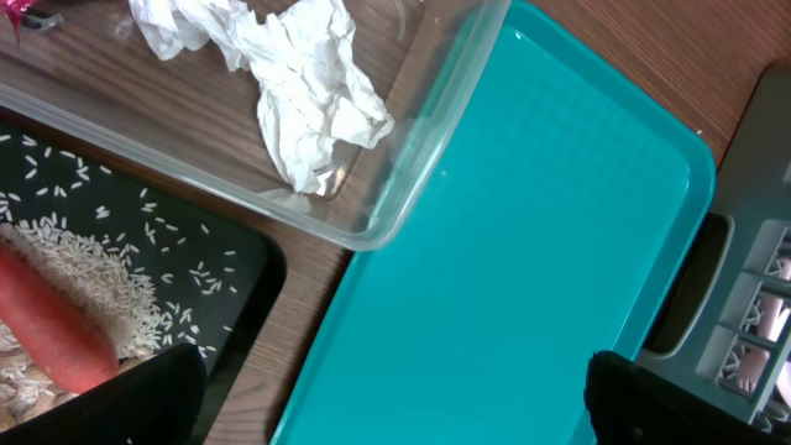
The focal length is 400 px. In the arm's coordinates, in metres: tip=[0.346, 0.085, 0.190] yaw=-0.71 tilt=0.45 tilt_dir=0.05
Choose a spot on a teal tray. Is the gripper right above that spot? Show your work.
Teal tray: at (517, 282)
Going straight down, the gripper lands at: (302, 230)
Error right in the image ~ 0.180 m
Error up in the image ~ -0.053 m
Image right, in the arm's axes = (cos(yaw), sin(yaw)) = (cos(-0.71), sin(-0.71)) = (0.758, -0.652)
Image up, in the arm's axes = (-sin(yaw), cos(yaw)) = (0.652, 0.758)
Move = error right * image right + error up * image up = 0.180 * (0.758, -0.652) + (-0.053) * (0.652, 0.758) = (0.102, -0.158) m
Target = tip + move = (0.346, 0.085) + (0.102, -0.158) = (0.448, -0.073) m
Distance to move = sqrt(0.102**2 + (-0.158)**2) = 0.188 m
Lined up (within 0.02 m)? 0.188 >= 0.02, so no
